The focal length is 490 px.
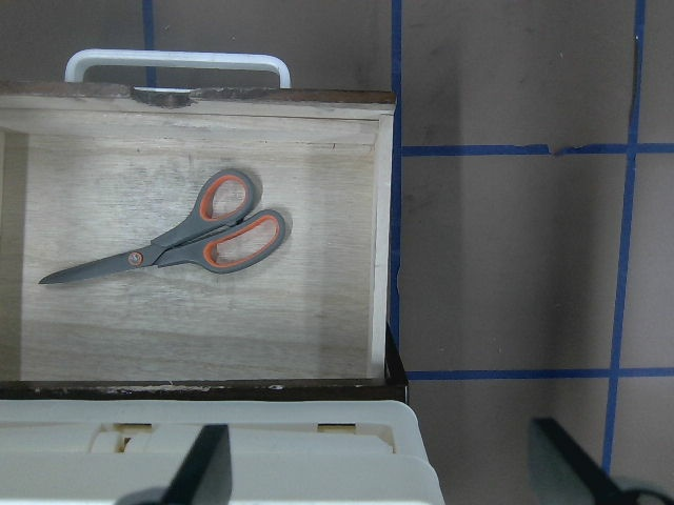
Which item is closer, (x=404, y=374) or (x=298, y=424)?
(x=298, y=424)

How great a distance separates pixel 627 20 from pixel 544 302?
0.932 feet

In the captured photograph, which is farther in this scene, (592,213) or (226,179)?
(592,213)

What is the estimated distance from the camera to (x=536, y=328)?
511mm

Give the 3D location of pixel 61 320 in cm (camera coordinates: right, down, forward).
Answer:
(-21.8, 5.2, 38.5)

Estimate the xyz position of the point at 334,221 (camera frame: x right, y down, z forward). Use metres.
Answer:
(-0.003, -0.026, 0.386)

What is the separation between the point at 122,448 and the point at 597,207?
1.533 feet

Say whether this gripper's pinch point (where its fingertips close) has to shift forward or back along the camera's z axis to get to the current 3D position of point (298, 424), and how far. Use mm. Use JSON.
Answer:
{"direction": "forward", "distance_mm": 116}

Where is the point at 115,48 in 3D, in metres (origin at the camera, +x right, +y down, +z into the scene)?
(-0.216, -0.200, 0.472)

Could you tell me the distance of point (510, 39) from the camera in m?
0.468

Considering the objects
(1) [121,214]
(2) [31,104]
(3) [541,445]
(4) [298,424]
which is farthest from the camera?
(1) [121,214]

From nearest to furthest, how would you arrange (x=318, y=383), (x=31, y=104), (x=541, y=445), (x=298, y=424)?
(x=541, y=445) < (x=298, y=424) < (x=318, y=383) < (x=31, y=104)

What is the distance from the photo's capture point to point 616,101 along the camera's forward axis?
18.76 inches

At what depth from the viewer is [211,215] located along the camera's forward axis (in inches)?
15.12

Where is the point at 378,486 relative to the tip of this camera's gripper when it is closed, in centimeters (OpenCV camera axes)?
(0.6, 4.8, 6.2)

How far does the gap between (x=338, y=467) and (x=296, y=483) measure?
0.022 m

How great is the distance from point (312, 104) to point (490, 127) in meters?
0.229

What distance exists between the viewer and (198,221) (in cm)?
38.0

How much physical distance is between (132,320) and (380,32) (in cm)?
34.4

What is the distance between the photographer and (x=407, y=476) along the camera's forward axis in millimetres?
229

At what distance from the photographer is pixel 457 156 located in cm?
48.5

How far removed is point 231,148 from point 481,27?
271mm

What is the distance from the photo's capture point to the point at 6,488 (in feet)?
0.717

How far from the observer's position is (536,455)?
0.139 metres

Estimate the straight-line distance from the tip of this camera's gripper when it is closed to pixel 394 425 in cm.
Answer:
12.2

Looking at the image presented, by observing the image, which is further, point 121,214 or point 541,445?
point 121,214

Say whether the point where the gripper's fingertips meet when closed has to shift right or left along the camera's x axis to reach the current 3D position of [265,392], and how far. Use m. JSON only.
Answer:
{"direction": "left", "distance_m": 0.057}
